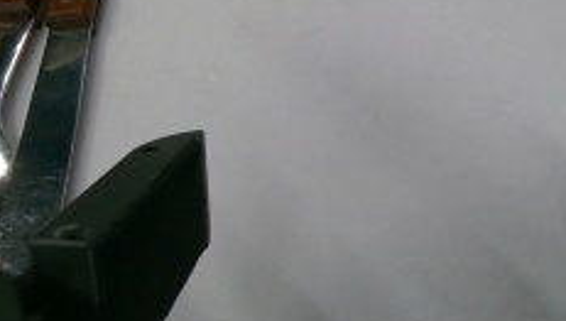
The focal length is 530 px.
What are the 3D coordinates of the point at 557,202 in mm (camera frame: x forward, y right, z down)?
(122, 66, 10)

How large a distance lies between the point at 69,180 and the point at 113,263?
3.44 inches

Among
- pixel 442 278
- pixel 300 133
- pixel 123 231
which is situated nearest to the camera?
pixel 123 231

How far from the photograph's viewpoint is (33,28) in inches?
6.93

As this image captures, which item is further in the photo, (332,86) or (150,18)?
(150,18)

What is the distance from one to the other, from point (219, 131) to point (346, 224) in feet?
0.15

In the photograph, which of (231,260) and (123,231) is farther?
(231,260)

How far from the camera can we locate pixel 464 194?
12.7 cm

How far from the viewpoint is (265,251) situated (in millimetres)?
129

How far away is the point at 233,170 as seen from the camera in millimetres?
142

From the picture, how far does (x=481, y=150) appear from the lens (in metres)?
0.13

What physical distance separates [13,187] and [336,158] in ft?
0.27

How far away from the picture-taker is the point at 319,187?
5.32 inches

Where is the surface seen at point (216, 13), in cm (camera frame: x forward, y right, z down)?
(17.4, -2.1, -4.8)

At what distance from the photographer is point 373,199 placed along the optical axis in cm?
13.1

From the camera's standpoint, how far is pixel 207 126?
0.495ft

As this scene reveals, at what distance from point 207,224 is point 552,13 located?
0.408 feet
